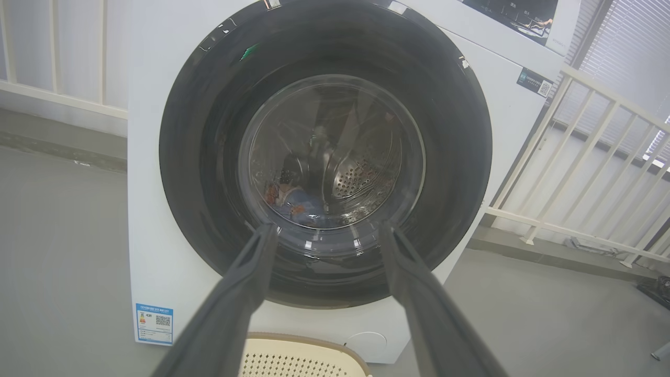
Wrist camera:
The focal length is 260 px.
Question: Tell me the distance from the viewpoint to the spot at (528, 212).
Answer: Roughly 140.3 centimeters.

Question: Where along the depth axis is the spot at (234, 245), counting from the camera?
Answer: Its depth is about 38.2 centimeters.

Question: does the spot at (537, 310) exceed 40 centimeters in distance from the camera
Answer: Yes

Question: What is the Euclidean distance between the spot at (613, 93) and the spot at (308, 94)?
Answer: Around 165.1 centimeters.

